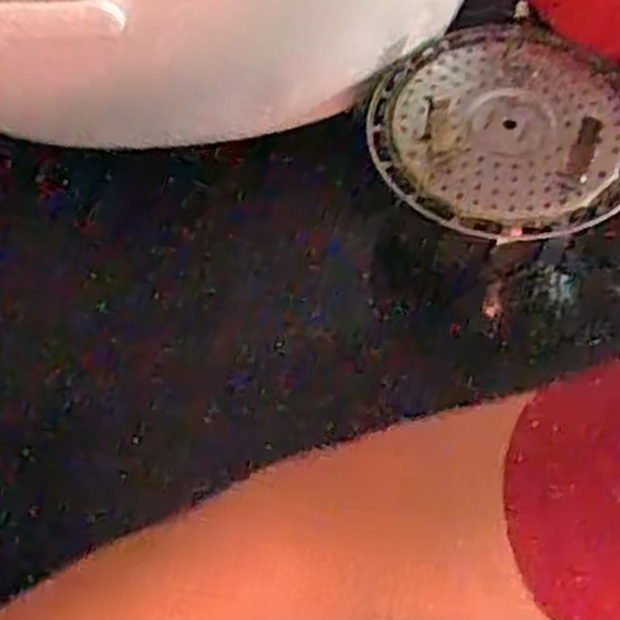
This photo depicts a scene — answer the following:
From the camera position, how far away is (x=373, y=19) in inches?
19.81

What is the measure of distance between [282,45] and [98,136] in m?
0.114

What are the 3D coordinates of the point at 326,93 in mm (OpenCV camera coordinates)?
(9, -116, 541)

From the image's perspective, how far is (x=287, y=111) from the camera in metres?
0.544

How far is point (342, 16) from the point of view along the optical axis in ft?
1.624

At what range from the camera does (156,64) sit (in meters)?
0.492

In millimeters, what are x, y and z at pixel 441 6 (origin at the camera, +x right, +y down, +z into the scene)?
(67, -153, 511)

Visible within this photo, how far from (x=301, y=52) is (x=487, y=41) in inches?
4.12

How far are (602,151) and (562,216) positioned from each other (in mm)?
45

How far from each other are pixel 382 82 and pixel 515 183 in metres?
0.097

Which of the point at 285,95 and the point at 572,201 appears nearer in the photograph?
the point at 572,201

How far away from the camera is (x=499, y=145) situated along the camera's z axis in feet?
1.620

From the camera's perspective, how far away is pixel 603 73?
0.522 metres

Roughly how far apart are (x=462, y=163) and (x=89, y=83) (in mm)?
189

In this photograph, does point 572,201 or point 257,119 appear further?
point 257,119

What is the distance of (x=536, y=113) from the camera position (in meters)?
0.501

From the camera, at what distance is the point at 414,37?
525 mm

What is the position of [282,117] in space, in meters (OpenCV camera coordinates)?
(-0.015, -0.104, 0.548)

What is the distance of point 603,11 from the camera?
60.9cm

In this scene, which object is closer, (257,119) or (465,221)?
(465,221)

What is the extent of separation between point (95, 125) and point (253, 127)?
0.275 feet
